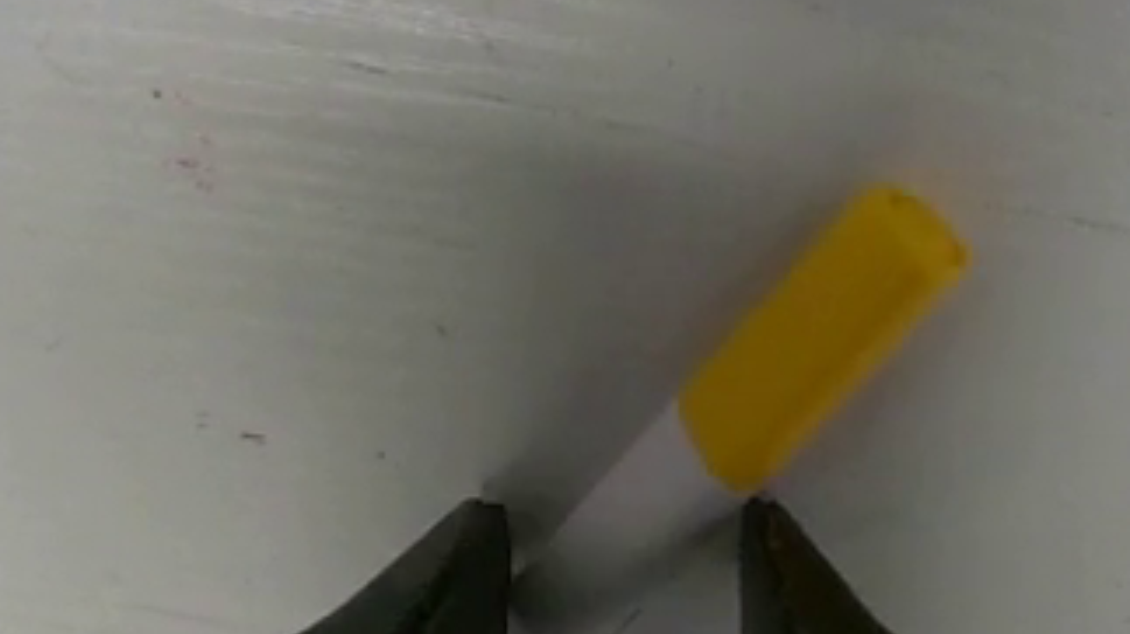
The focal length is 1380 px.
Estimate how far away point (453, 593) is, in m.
0.117
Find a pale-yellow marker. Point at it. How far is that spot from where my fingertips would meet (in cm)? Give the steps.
Where the fingertips would meet: at (621, 538), depth ≈ 14.9 cm
Pale-yellow marker: at (883, 260), depth ≈ 12.7 cm
Forward = object depth − fingertip depth = 12.7 − 14.9 = -2.2 cm
Right of the fingertips ≈ 2.5 cm
Down from the fingertips ≈ -2.8 cm
Straight-line distance = √(forward² + right² + down²) = √((-2.2)² + 2.5² + (-2.8)²) = 4.4 cm
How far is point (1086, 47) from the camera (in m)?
0.118
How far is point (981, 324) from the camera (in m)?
0.133
